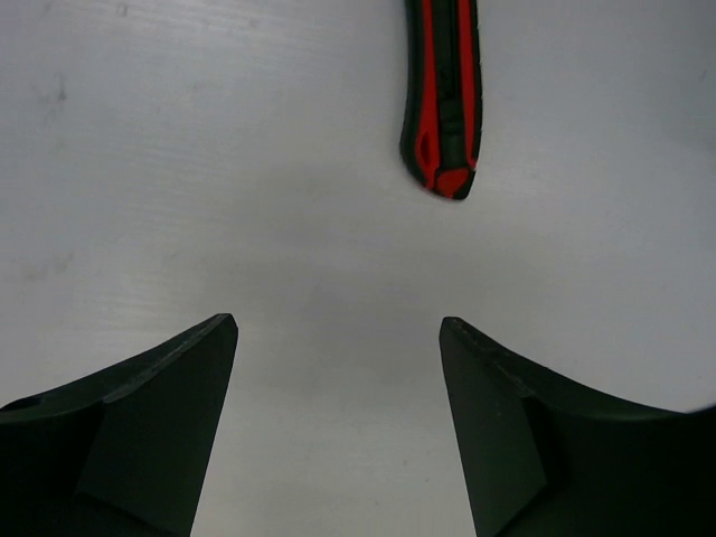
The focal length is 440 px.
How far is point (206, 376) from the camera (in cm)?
12.2
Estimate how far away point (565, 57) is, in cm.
22.7
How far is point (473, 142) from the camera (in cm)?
21.8
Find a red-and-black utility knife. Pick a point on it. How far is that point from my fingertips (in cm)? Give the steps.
Where the fingertips would meet: at (337, 325), depth ~ 14.9 cm
Red-and-black utility knife: at (443, 111), depth ~ 21.0 cm
Forward = object depth - fingertip depth = 21.0 - 14.9 = 6.1 cm
Right of the fingertips ~ 4.9 cm
Down from the fingertips ~ -9.6 cm
Distance = sqrt(forward**2 + right**2 + down**2) = sqrt(6.1**2 + 4.9**2 + (-9.6)**2) = 12.4 cm
